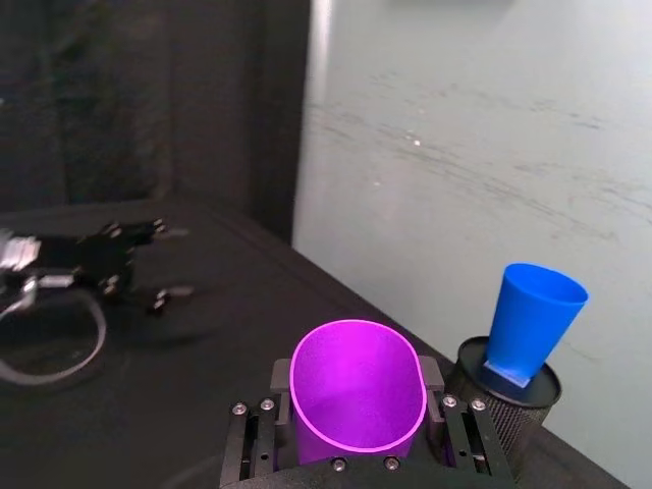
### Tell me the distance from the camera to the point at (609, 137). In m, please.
0.54 m.

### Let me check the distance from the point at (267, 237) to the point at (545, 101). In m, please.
0.50 m.

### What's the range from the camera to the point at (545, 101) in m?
0.60 m.

